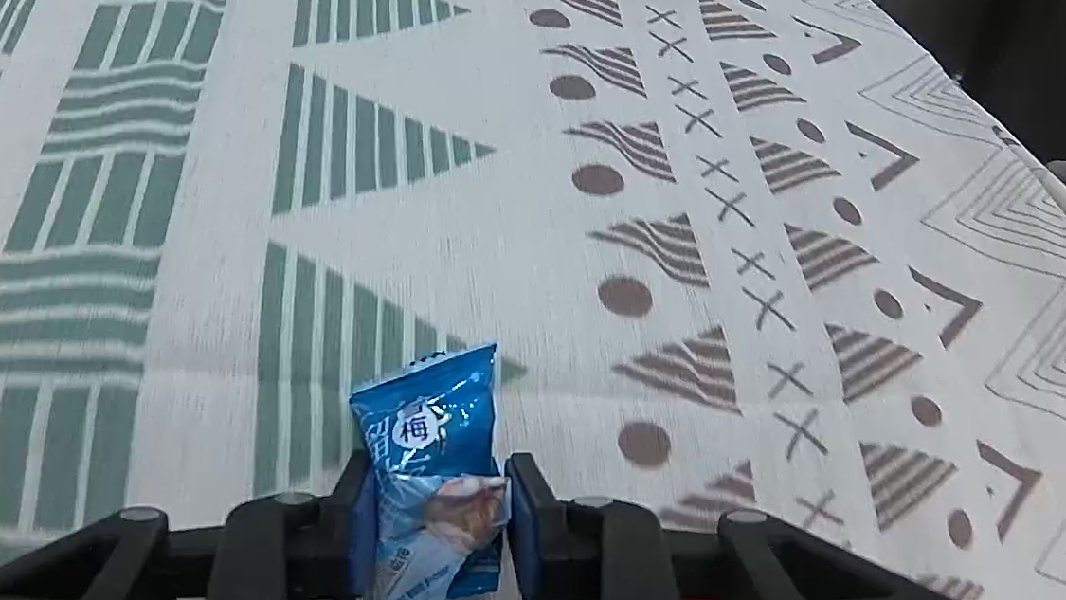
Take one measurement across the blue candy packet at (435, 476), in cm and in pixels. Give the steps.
Actual span ≈ 4.9 cm
Endpoints: (420, 362), (452, 598)
Apparent span = √((452 − 420)² + (598 − 362)²) = 238 px
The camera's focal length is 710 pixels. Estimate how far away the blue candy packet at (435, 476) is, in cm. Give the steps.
Distance = focal length × actual span / apparent span = 710 × 4.9 / 238 = 14.6 cm
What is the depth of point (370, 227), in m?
0.207
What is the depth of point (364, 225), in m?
0.207
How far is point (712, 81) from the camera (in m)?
0.288
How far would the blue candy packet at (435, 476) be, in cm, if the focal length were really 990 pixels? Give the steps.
Distance = focal length × actual span / apparent span = 990 × 4.9 / 238 = 20.4 cm
